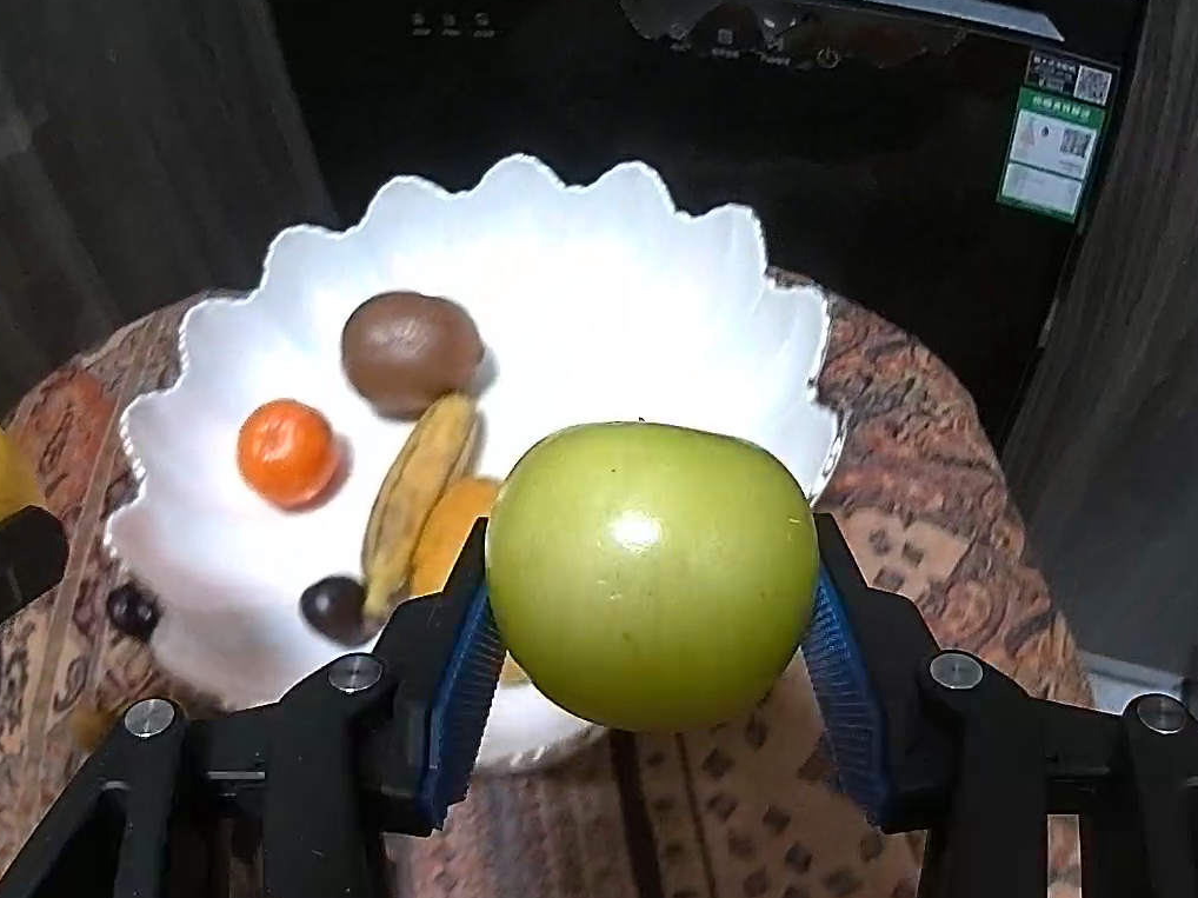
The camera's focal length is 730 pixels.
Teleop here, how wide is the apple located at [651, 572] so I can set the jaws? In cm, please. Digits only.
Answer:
4.4
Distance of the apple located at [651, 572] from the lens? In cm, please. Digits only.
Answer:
8.4
